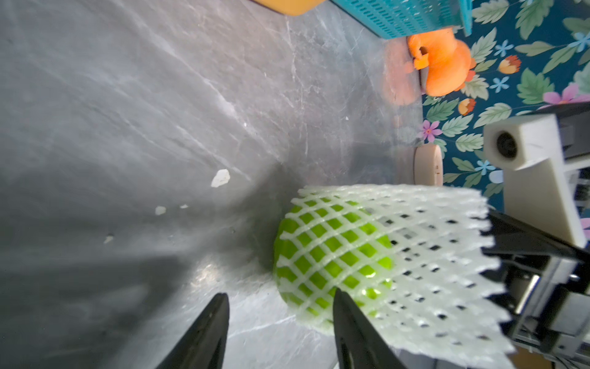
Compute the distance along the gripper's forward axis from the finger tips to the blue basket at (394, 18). about 25.6 centimetres
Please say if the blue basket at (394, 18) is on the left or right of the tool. right
